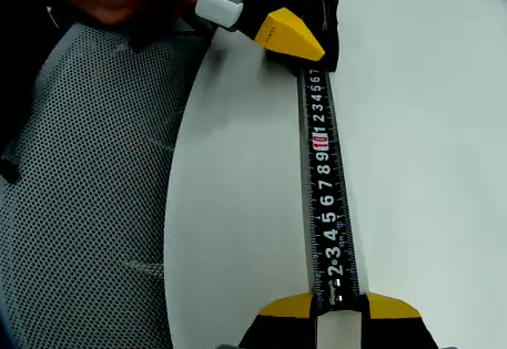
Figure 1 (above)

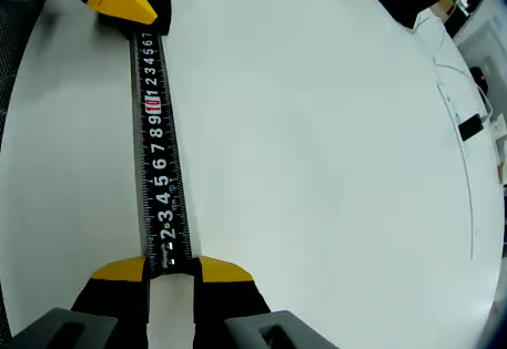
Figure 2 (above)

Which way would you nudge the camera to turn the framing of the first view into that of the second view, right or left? Right
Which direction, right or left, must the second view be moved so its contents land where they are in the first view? Right
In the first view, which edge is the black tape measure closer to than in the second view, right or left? Right
